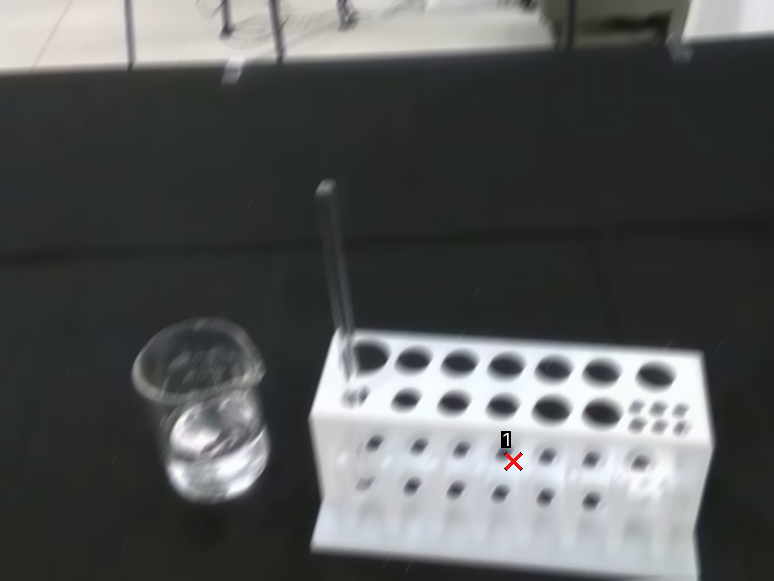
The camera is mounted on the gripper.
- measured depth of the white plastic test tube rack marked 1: 21.3 inches.
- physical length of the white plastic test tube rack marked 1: 8.9 inches.
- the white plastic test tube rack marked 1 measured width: 5.2 inches.
